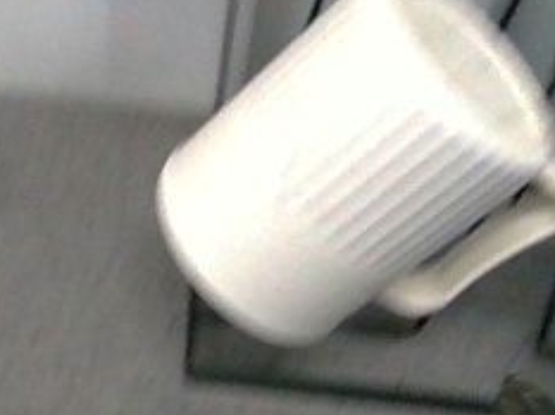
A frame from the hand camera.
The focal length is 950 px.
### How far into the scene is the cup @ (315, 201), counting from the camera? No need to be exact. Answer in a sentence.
The camera sees the cup @ (315, 201) at a depth of 27 centimetres.

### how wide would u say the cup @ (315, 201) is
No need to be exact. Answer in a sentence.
For the cup @ (315, 201), the width is 12 centimetres.

